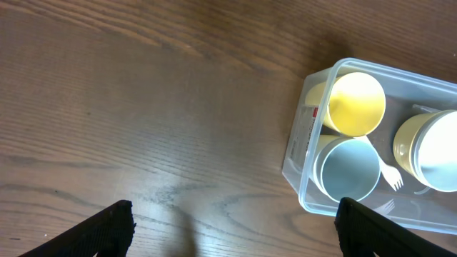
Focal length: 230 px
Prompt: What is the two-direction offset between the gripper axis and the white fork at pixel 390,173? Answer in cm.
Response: To line the gripper up with the white fork at pixel 390,173 in its own frame, it should move 27.8 cm right and 17.2 cm down.

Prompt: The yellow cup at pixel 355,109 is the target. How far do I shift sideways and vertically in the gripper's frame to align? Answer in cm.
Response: Move the gripper 17.0 cm right and 4.1 cm down.

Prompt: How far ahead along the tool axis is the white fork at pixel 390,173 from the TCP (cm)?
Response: 25.2 cm ahead.

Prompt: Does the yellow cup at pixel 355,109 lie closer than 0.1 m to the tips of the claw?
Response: no

